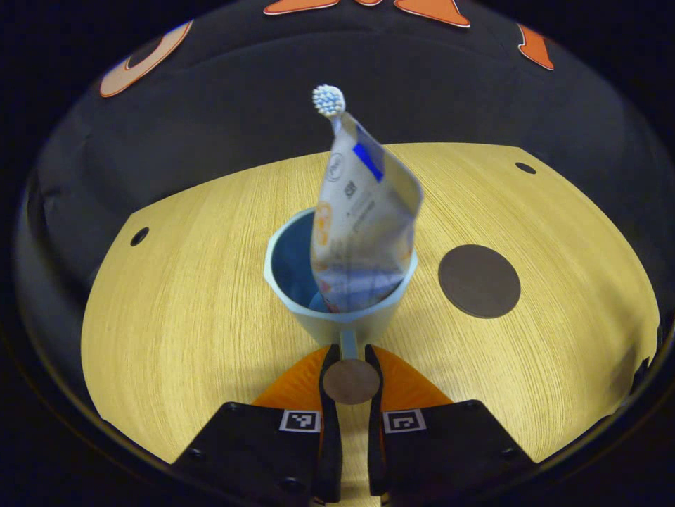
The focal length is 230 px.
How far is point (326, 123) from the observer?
0.385 m

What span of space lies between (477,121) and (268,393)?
2.143ft

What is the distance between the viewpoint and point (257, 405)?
6.8 cm

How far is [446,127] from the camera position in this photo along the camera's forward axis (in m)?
0.415

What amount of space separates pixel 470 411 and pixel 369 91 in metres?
0.501

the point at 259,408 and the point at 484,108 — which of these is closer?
the point at 259,408

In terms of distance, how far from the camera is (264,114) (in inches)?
13.28

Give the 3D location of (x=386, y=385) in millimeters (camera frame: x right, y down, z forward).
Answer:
(21, 67, 83)

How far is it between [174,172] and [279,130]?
269 millimetres

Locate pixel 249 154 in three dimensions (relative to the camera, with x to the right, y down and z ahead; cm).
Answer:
(-19.0, -23.8, 41.1)

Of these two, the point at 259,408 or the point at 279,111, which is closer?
the point at 259,408

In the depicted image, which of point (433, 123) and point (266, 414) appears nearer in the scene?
point (266, 414)

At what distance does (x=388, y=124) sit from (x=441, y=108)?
0.457 feet

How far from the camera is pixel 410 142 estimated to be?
1.468 ft

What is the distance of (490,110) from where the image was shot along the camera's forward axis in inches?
13.50

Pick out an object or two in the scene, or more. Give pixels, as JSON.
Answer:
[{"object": "toothpaste", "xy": [362, 225]}, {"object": "wooden desktop", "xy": [183, 309]}, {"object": "coaster", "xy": [479, 281]}, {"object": "toothbrush", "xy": [329, 102]}, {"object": "cup", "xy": [324, 327]}]

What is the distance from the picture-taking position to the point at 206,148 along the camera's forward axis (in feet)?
1.197

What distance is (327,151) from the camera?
1.468ft
